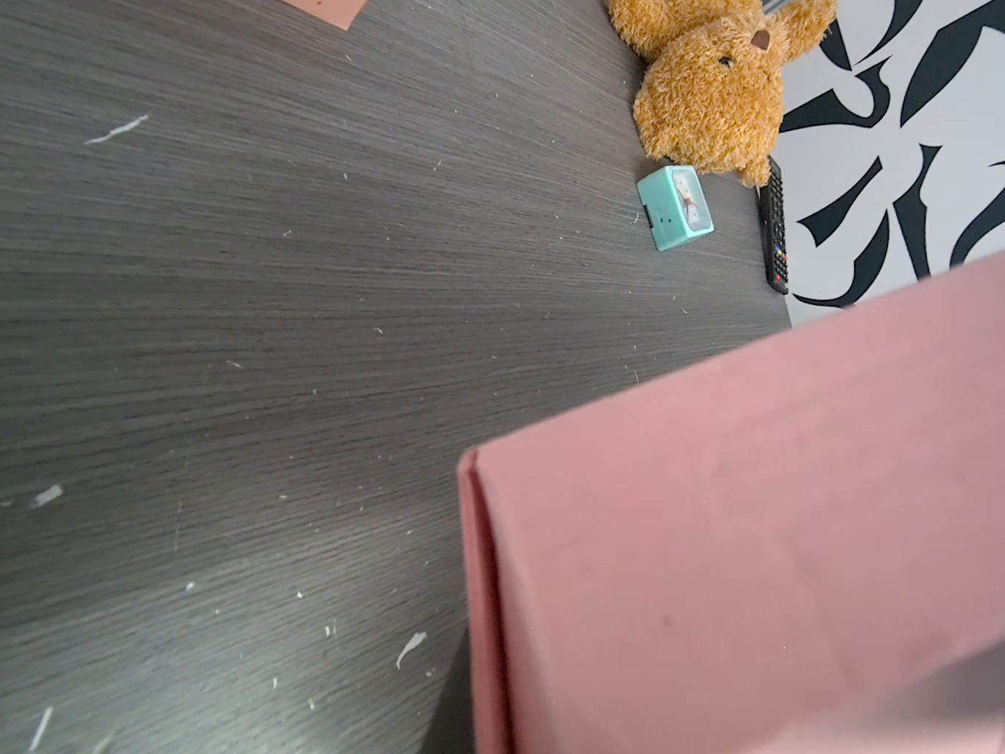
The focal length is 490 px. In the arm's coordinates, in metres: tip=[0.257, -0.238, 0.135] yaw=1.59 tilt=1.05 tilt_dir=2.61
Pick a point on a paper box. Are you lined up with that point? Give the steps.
Paper box: at (750, 542)
Where the gripper would land if lowered vertically: (282, 601)
Gap right in the image: about -0.010 m, ignoring height (the point only appears right of the landing spot because of the viewpoint)
Gap up in the image: about 0.015 m
Image right, in the arm's axes = (cos(yaw), sin(yaw)) = (cos(1.59), sin(1.59)) = (-0.019, 1.000)
Image up, in the arm's axes = (-sin(yaw), cos(yaw)) = (-1.000, -0.019)
Move = gap right * image right + gap up * image up = -0.010 * (-0.019, 1.000) + 0.015 * (-1.000, -0.019) = (-0.015, -0.010) m
Target = tip + move = (0.257, -0.238) + (-0.015, -0.010) = (0.242, -0.248) m
Distance to move = sqrt((-0.015)^2 + (-0.010)^2) = 0.018 m
Lined up (within 0.02 m)? 0.018 < 0.02, so yes
